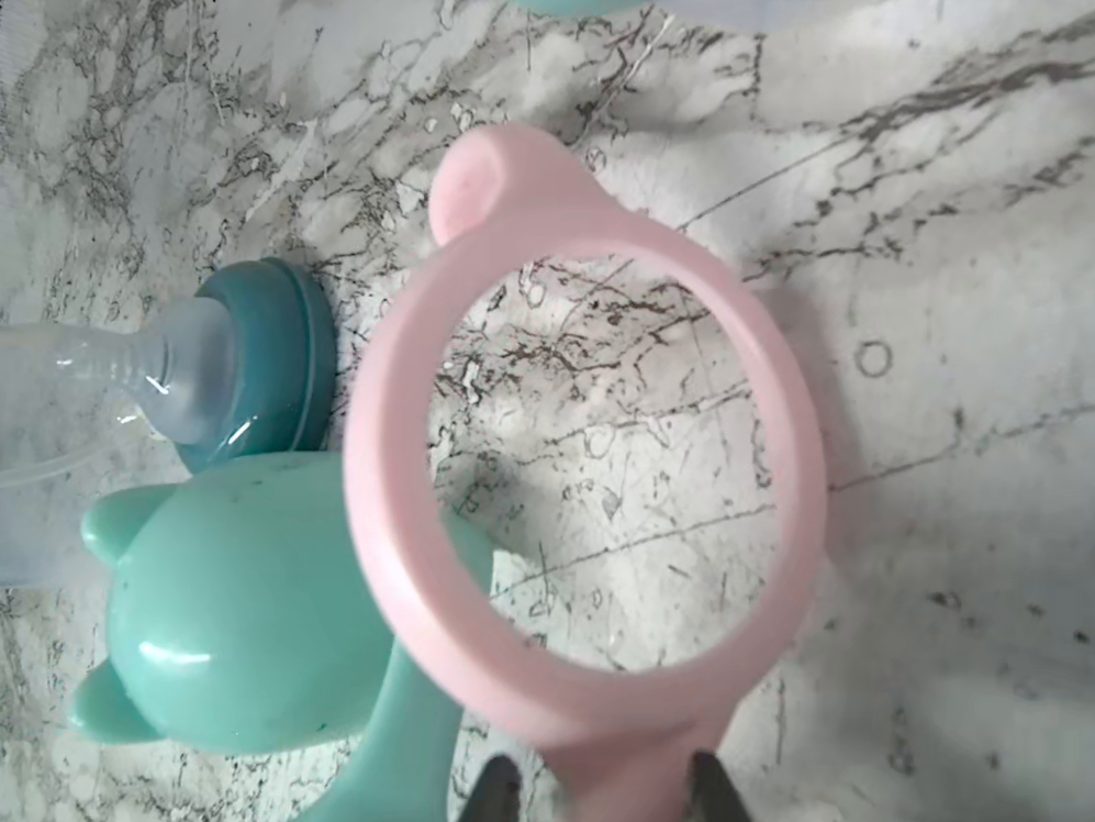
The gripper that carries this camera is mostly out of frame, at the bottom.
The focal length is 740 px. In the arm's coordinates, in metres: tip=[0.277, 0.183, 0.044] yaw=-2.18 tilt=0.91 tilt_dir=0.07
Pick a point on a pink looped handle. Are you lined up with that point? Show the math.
Pink looped handle: at (615, 730)
Where the gripper would land if lowered straight down: (603, 804)
Offset right in the picture ≈ 0.010 m
Offset up in the picture ≈ 0.012 m
Picture right, in the arm's axes = (cos(yaw), sin(yaw)) = (cos(-2.18), sin(-2.18)) = (-0.572, -0.820)
Picture up, in the arm's axes = (-sin(yaw), cos(yaw)) = (0.820, -0.572)
Move = offset right × picture right + offset up × picture up = 0.010 × (-0.572, -0.820) + 0.012 × (0.820, -0.572) = (0.004, -0.015) m
Target = tip + move = (0.277, 0.183) + (0.004, -0.015) = (0.281, 0.168) m
Distance to move = √(0.004² + (-0.015)²) = 0.016 m
Lined up (within 0.02 m)? 0.016 < 0.02, so yes
